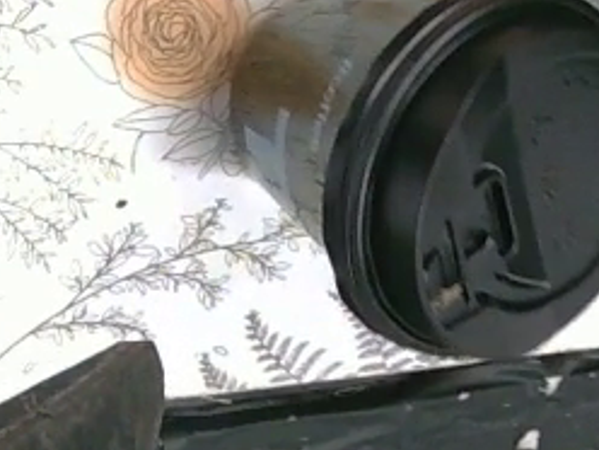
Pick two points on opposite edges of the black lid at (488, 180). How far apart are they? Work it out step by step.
Actual size ≈ 8.2 cm
Edges: (409, 341), (578, 2)
Apparent size = √((578 - 409)² + (341 - 2)²) = 379 px
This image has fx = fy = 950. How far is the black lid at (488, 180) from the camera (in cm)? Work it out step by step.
Depth = focal length × actual size / apparent size = 950 × 8.2 / 379 = 20.6 cm
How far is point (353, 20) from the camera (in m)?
0.231
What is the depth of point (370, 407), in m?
0.354
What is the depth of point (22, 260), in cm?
25.5
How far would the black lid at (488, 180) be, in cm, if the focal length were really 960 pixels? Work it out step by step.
Depth = focal length × actual size / apparent size = 960 × 8.2 / 379 = 20.8 cm
